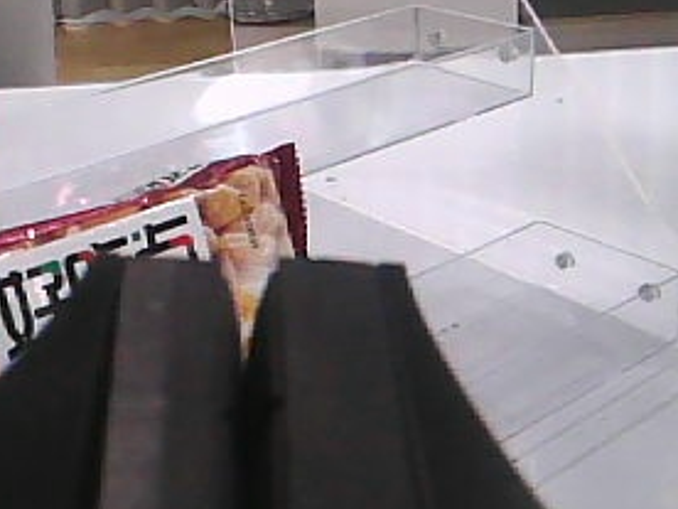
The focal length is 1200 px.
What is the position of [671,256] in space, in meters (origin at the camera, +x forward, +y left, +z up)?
(0.623, -0.165, 0.000)

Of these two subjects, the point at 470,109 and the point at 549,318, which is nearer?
the point at 470,109

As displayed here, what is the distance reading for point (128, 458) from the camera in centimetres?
8.3

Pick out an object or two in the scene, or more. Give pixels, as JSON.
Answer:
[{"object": "snack packet", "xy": [87, 247]}]

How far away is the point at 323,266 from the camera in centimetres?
10.9

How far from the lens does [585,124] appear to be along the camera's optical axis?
2.622 feet

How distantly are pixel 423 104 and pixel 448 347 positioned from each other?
10.5 cm

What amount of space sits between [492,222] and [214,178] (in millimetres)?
293

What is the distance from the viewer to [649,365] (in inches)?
21.01

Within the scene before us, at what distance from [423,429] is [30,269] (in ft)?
0.944

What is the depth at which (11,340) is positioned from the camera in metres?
0.355

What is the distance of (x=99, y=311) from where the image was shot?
0.100 meters

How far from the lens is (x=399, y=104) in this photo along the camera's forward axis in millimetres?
508

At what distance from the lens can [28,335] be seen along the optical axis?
0.358 metres

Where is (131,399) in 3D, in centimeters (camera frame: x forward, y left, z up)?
(8.9, 1.5, -1.0)

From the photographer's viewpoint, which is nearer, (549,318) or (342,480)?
(342,480)

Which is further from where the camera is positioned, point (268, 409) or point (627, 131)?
point (627, 131)

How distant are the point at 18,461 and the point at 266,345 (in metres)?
0.025
